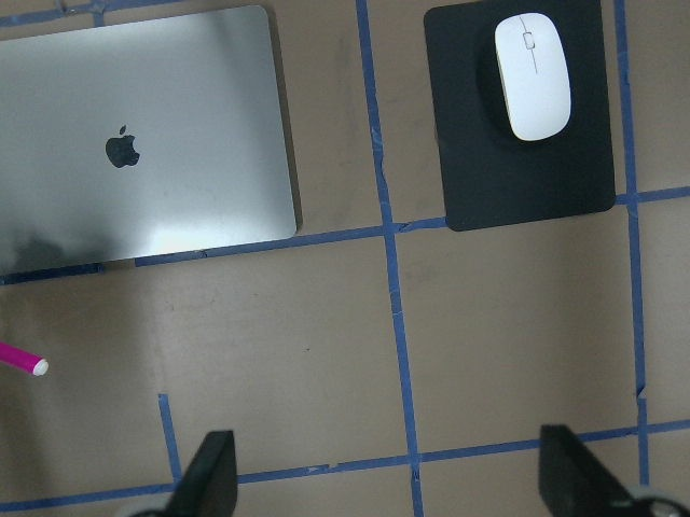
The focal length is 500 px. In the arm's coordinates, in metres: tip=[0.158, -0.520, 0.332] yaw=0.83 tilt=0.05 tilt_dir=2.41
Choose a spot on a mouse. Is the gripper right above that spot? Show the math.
Mouse: at (533, 67)
Spot straight below the gripper: (360, 295)
Error right in the image ≈ 0.157 m
Error up in the image ≈ 0.206 m
Image right, in the arm's axes = (cos(yaw), sin(yaw)) = (cos(0.83), sin(0.83)) = (0.675, 0.738)
Image up, in the arm's axes = (-sin(yaw), cos(yaw)) = (-0.738, 0.675)
Move = error right × image right + error up × image up = 0.157 × (0.675, 0.738) + 0.206 × (-0.738, 0.675) = (-0.046, 0.255) m
Target = tip + move = (0.158, -0.520) + (-0.046, 0.255) = (0.112, -0.265) m
Length of the move = √((-0.046)² + 0.255²) = 0.259 m
Lined up (within 0.02 m)? 0.259 ≥ 0.02, so no
